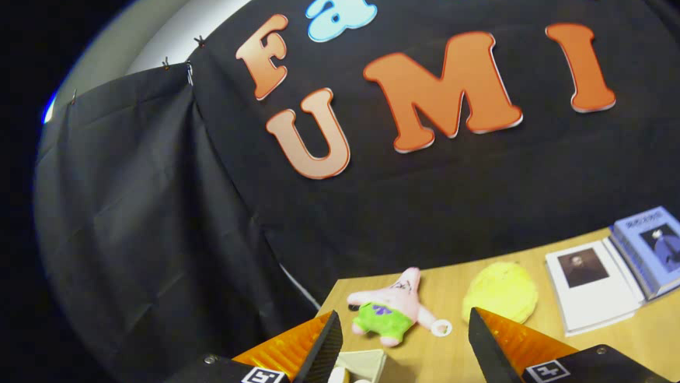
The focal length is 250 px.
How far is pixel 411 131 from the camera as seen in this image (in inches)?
26.39

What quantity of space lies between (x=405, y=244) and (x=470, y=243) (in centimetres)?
22.9

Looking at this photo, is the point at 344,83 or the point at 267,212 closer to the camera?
the point at 344,83

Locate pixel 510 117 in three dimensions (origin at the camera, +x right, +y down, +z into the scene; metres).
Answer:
(0.415, -0.228, 0.518)

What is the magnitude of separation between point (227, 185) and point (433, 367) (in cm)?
103.4

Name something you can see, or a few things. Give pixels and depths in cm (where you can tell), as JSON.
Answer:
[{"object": "round yellow cloth", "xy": [502, 292], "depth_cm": 38.1}, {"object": "white book", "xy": [589, 289], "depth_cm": 28.9}, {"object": "blue book", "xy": [660, 250]}, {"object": "pink star-shaped plush toy", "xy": [391, 306], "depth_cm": 51.3}]

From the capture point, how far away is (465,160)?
24.84 inches

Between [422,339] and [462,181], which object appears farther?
[462,181]

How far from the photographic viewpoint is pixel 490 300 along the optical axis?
1.254ft

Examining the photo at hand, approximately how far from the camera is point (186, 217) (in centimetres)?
86.3

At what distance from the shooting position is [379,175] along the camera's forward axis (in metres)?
0.782

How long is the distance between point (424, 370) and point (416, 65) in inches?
32.87

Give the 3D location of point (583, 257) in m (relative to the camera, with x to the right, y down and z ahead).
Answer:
(0.554, 0.171, 0.372)

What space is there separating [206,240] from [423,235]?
821 millimetres

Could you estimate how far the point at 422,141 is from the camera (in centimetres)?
66.8

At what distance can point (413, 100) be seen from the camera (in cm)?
62.7

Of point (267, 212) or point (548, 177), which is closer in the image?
point (548, 177)

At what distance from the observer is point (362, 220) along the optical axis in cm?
89.4
